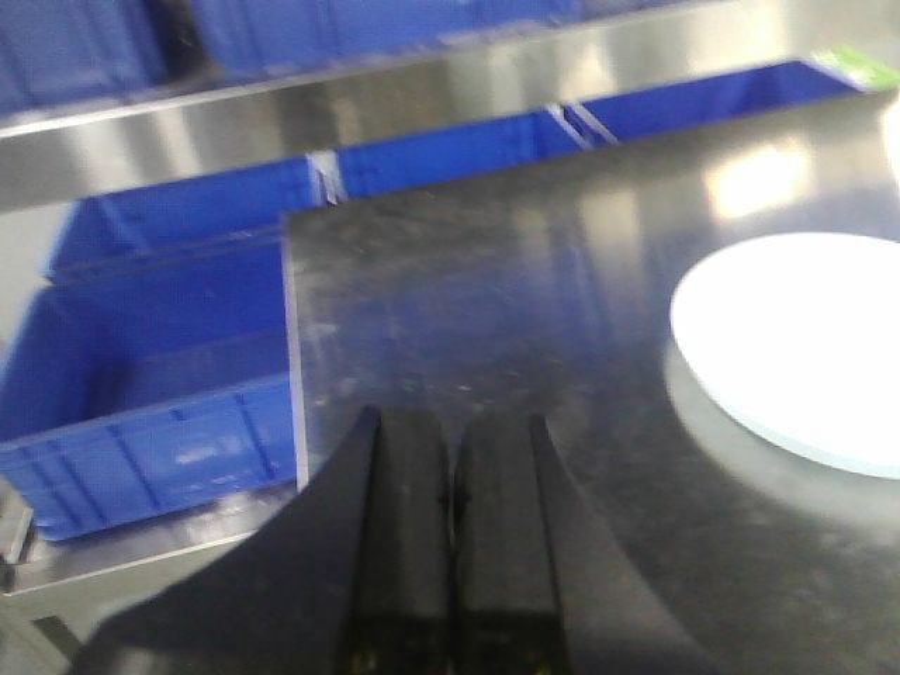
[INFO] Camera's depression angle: 41°
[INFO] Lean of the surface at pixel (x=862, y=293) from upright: 88°
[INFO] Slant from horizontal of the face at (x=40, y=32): 88°
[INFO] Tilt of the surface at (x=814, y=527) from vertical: 90°
